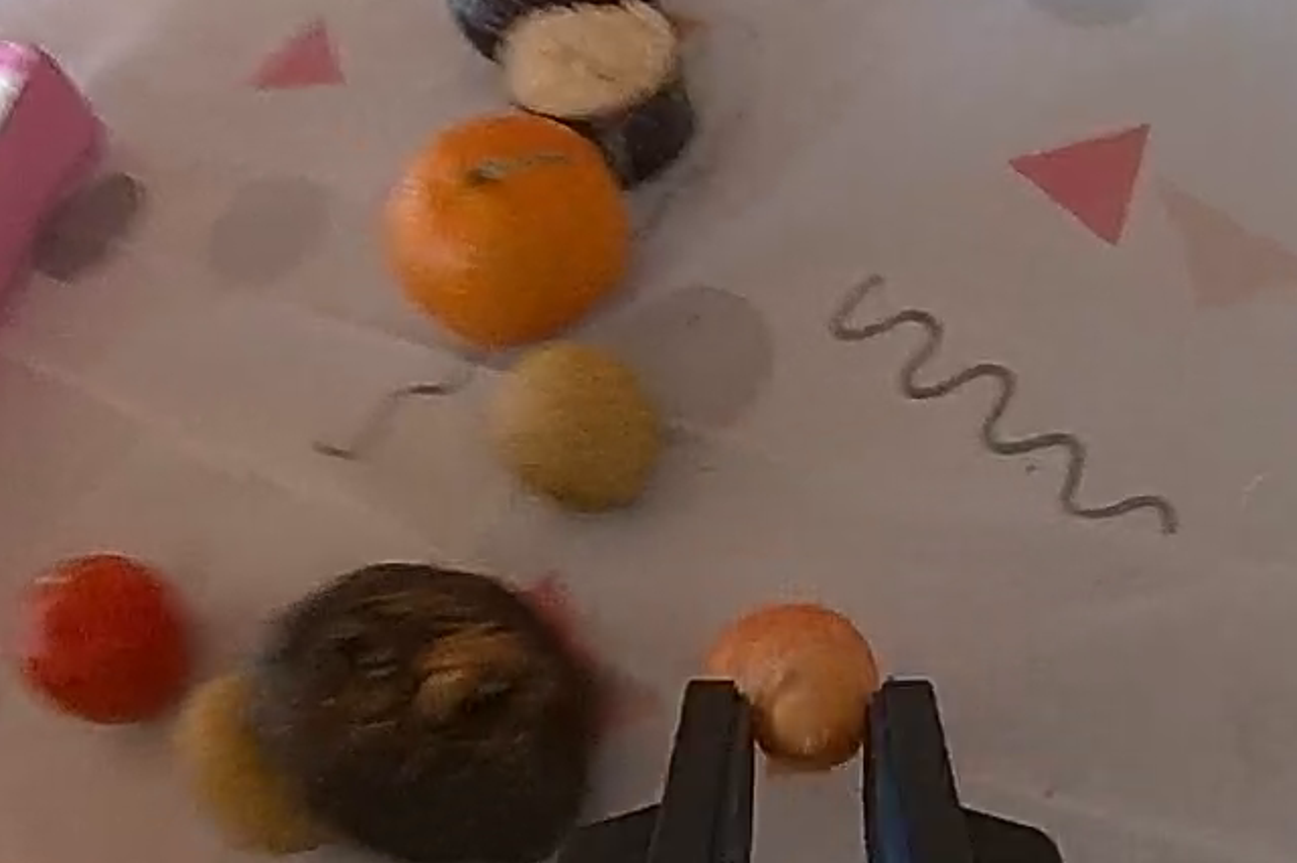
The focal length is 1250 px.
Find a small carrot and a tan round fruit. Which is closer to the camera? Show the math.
Small carrot: pixel (797, 679), depth ≈ 13.0 cm
Tan round fruit: pixel (580, 426), depth ≈ 19.1 cm
Comparison: 13.0 < 19.1
Answer: small carrot
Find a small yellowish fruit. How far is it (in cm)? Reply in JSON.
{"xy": [236, 766], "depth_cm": 16.5}
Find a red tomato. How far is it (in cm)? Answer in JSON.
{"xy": [104, 635], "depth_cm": 18.1}
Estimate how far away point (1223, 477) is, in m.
0.186
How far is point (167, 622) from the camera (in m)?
0.190
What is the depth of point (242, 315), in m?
0.240
